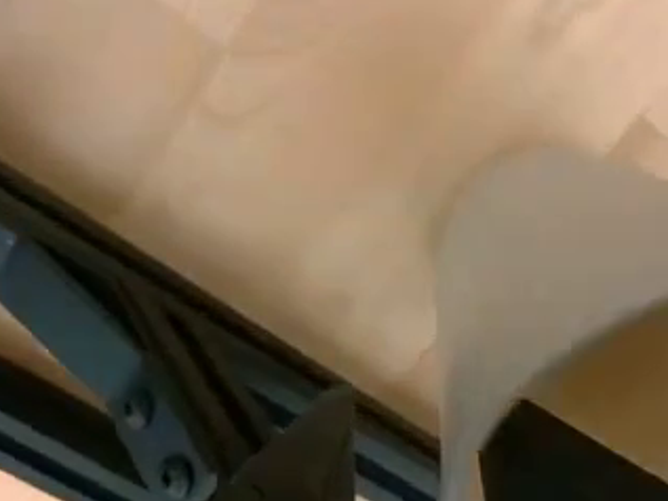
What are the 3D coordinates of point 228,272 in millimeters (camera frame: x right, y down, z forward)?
(-31, 7, 199)

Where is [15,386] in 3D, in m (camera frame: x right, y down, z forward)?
(-0.087, 0.037, 0.184)

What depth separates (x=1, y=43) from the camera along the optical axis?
17.3cm

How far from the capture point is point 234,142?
18.1 centimetres

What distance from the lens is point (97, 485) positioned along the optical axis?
0.182 meters

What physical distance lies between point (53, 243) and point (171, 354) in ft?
0.126

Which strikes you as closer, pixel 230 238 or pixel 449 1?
pixel 449 1

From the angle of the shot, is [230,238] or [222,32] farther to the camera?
[230,238]

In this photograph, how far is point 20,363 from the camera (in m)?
0.192

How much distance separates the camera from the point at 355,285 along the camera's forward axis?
0.651 feet

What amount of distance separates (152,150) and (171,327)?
0.049 meters

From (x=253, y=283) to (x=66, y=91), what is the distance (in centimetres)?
7.1

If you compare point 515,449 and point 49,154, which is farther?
point 49,154

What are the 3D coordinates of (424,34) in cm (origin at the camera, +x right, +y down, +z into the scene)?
(2.2, -5.1, 16.7)

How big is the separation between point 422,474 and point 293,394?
46 mm

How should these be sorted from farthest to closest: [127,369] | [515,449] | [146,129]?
[146,129], [127,369], [515,449]

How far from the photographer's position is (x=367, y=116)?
0.176m

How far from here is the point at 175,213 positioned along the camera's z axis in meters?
0.192

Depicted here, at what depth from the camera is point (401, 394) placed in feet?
0.707

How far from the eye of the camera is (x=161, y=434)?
0.505 feet

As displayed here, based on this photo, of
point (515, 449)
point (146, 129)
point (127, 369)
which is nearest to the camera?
point (515, 449)

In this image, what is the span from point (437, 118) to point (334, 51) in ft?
0.101

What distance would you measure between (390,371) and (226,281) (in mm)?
58
